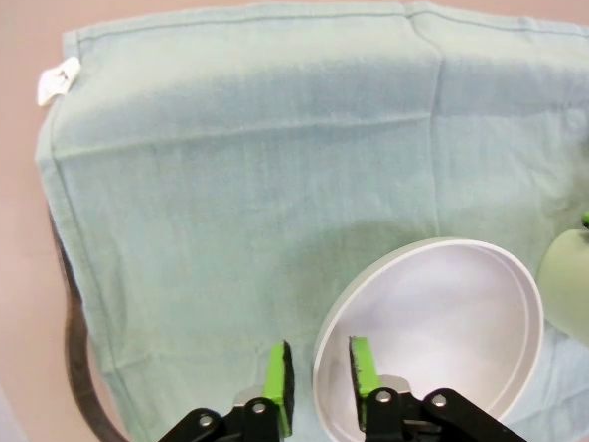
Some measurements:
is the spot at pixel [309, 316] further away than 90mm from cam
True or false?
true
Guess how far the spot at pixel [298, 161] is from the lens. Give it in millimetres. A rough figure will do. Reply in plain English.
The camera depth at the spot at pixel [298, 161] is 170mm.
Estimate the distance between the camera and the spot at pixel [234, 312]. Give it in millimetres. A rough figure will do. Reply in plain English.
The camera is separated from the spot at pixel [234, 312] by 173mm.
What's the straight distance from the spot at pixel [298, 161] over to the spot at pixel [431, 312]? Give it in millimetres. A rough figure will do. Reply in plain English.
The 3D distance between the spot at pixel [298, 161] and the spot at pixel [431, 312] comes to 99mm.
Give me the range from the camera to the spot at pixel [230, 252]. Give it in millimetres. A rough figure will do. Reply in plain English.
The estimated depth of the spot at pixel [230, 252] from the camera is 169mm.
Distance from the spot at pixel [230, 252] to the spot at pixel [234, 312]? Give it in millimetres. A rough figure will do. Reply in plain English.
The spot at pixel [230, 252] lies at a distance from the spot at pixel [234, 312] of about 30mm.
What's the distance from my viewpoint to the spot at pixel [57, 334]? Give it in millimetres. A rough figure will do. Reply in plain English.
The camera sees the spot at pixel [57, 334] at a depth of 162mm.
